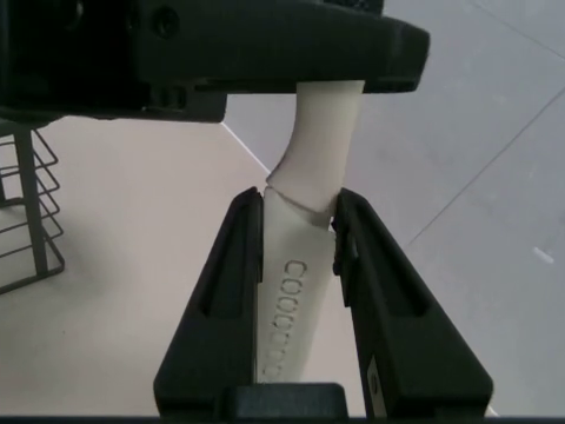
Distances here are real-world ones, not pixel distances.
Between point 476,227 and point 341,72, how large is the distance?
452 mm

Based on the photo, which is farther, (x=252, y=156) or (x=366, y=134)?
(x=252, y=156)

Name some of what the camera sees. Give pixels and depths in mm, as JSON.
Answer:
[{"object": "slotted blade", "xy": [292, 283], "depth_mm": 121}]

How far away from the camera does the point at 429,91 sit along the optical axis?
466 millimetres

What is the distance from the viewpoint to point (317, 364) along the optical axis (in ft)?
1.60

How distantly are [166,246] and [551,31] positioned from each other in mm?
485

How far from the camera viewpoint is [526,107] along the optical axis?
405 millimetres

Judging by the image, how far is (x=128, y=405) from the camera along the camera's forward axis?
36.3 centimetres

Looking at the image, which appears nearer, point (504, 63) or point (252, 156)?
point (504, 63)

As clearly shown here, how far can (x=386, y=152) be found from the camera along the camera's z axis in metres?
0.53

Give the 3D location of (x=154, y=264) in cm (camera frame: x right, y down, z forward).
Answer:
(-16.1, 6.6, 48.0)

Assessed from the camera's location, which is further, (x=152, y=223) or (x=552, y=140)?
(x=152, y=223)

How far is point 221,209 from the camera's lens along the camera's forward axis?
594 millimetres

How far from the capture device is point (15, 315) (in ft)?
1.24

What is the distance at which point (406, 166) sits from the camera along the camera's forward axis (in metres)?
0.52

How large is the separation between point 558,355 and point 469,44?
37.2 cm

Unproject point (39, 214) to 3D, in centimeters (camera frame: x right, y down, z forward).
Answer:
(-21.6, 0.3, 33.3)

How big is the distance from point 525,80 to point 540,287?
0.23 meters
